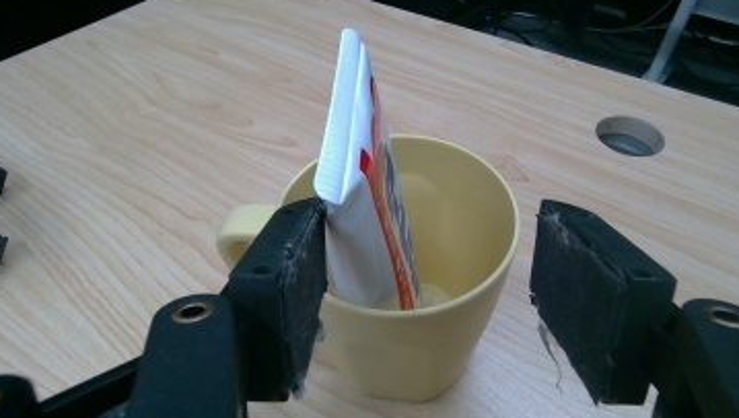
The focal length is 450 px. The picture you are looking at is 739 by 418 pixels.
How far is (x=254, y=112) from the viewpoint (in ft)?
1.258

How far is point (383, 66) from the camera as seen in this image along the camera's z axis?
420 millimetres

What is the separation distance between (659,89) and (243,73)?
37.1 centimetres

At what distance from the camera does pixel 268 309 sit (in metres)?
0.072

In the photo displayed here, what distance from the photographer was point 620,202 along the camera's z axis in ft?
0.940

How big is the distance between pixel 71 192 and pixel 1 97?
0.175m

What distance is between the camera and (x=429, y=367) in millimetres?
171

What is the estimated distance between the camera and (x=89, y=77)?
44.0 centimetres

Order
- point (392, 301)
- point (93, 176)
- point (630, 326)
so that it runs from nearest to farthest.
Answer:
point (630, 326) < point (392, 301) < point (93, 176)

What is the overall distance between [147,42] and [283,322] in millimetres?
500

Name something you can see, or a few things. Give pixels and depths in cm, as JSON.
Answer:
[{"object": "mug", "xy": [416, 346], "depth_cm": 15.2}, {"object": "tube", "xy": [363, 178], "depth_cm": 8.2}]

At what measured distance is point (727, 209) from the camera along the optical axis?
0.907 feet

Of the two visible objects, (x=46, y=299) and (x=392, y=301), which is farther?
(x=46, y=299)

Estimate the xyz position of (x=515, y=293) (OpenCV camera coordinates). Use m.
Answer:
(0.083, 0.048, 0.247)

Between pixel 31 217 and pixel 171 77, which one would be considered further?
pixel 171 77

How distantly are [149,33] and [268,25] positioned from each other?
0.419 feet

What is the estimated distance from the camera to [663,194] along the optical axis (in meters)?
0.289

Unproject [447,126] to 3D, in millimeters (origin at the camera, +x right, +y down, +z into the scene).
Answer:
(63, -65, 353)
